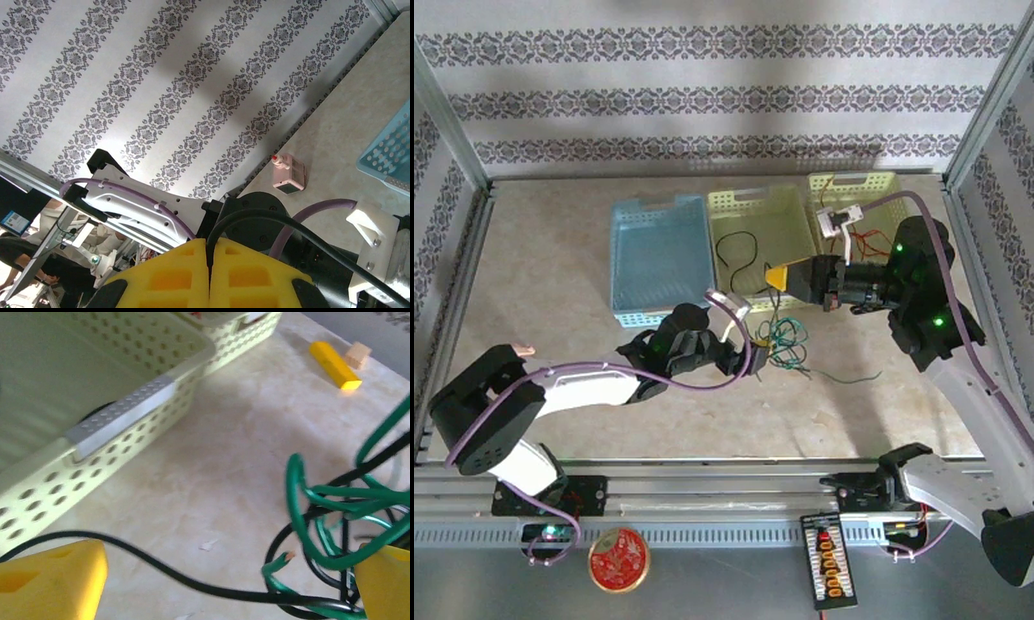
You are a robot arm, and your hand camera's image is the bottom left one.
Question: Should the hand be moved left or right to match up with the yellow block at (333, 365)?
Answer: Right

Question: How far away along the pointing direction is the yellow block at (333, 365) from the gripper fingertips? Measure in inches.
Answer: Approx. 13.8 inches

